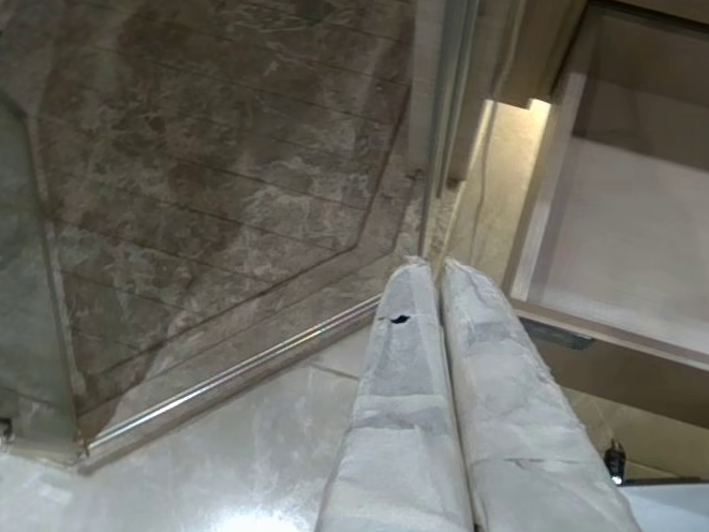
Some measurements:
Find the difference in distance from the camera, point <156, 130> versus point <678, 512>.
41.2 cm.
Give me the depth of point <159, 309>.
107.6 cm.
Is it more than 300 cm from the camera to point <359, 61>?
No.
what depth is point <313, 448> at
102.2 cm.
